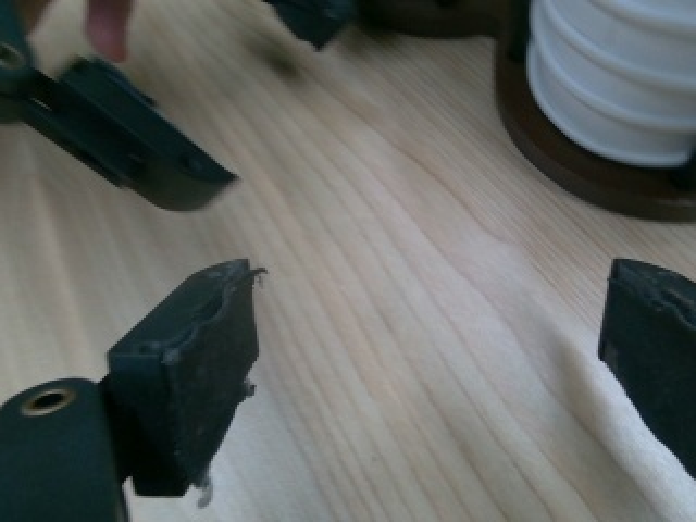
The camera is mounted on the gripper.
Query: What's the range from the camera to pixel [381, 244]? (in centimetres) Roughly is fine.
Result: About 15 centimetres from the camera.
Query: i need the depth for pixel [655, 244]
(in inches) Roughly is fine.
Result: Close to 5 inches.
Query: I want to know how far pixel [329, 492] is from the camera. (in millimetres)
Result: About 126 millimetres.
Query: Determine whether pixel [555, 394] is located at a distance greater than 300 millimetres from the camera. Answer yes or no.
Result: No.
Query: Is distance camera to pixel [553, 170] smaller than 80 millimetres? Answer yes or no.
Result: No.
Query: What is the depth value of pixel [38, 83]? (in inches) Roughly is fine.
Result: 4 inches from the camera.
